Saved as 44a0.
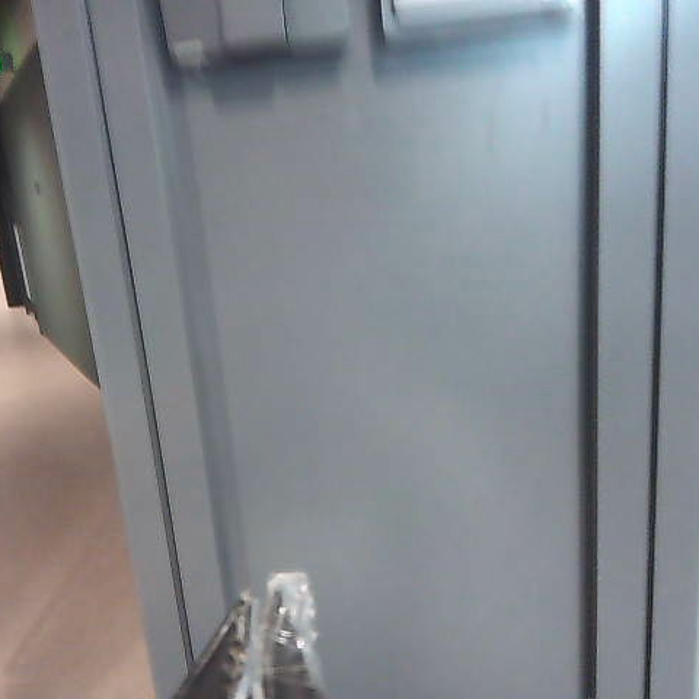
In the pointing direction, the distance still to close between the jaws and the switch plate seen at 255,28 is 28 centimetres.
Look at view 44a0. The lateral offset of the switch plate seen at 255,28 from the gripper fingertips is 3 centimetres to the left.
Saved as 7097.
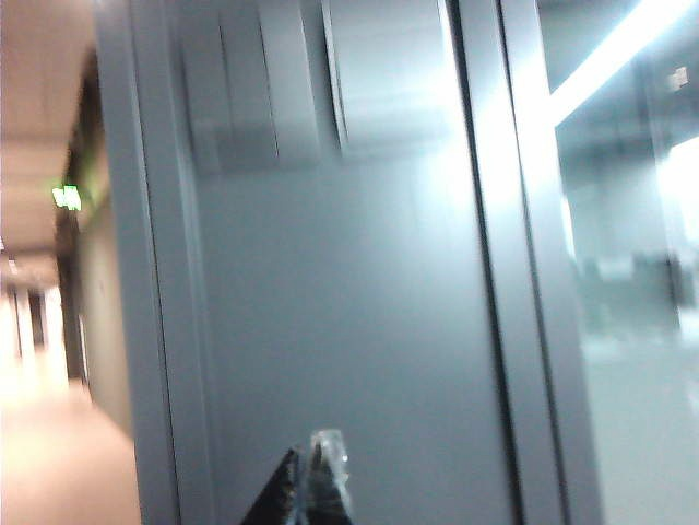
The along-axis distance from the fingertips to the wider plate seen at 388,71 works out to 32 centimetres.
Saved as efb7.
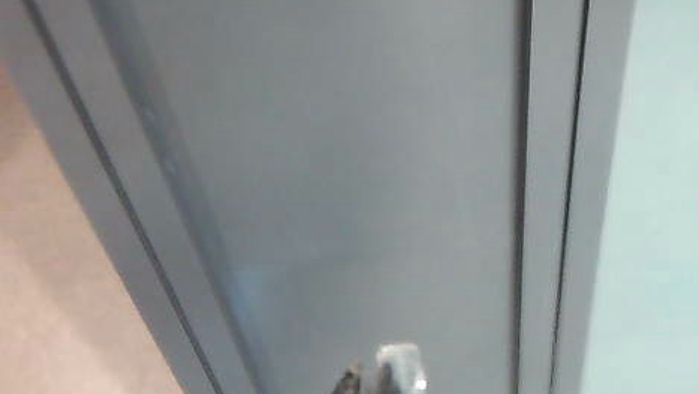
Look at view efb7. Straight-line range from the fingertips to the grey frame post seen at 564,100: 29 centimetres.
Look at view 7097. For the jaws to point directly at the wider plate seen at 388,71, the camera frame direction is up.
